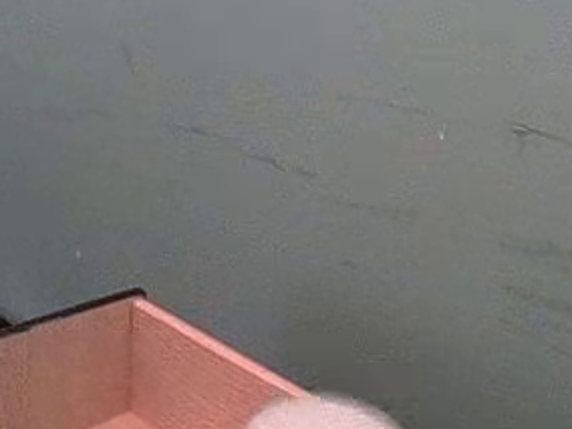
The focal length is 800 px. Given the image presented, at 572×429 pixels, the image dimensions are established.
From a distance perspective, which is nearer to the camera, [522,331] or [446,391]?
[522,331]

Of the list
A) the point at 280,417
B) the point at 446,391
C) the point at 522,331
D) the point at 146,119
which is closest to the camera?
the point at 280,417

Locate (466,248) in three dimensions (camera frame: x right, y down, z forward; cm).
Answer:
(7.2, 1.4, 31.8)

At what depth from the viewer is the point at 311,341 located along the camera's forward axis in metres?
0.385

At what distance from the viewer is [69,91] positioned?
1.547ft

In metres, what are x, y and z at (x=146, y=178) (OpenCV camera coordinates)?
(-0.077, -0.019, 0.442)

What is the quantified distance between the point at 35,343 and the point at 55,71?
23.2 cm

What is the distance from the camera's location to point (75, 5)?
1.473ft

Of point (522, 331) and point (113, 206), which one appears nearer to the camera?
point (522, 331)

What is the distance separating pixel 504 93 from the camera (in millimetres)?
295

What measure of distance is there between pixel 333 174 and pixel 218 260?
0.309ft

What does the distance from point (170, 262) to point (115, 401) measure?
0.126 m

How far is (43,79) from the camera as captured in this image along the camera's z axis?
1.595 feet

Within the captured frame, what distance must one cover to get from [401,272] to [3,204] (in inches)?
12.77

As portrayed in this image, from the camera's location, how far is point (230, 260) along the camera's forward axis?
1.350ft

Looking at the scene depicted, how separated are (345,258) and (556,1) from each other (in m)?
0.141

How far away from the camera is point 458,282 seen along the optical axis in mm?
323

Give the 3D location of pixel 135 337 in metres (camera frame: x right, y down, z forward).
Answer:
(-0.061, 0.051, 0.321)

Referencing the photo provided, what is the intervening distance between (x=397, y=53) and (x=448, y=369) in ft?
0.435

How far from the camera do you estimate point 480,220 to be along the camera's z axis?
311 millimetres

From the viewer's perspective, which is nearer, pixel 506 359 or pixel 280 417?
pixel 280 417

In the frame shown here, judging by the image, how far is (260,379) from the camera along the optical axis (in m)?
0.274

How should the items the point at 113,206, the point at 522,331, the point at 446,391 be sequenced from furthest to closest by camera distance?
the point at 113,206 > the point at 446,391 > the point at 522,331
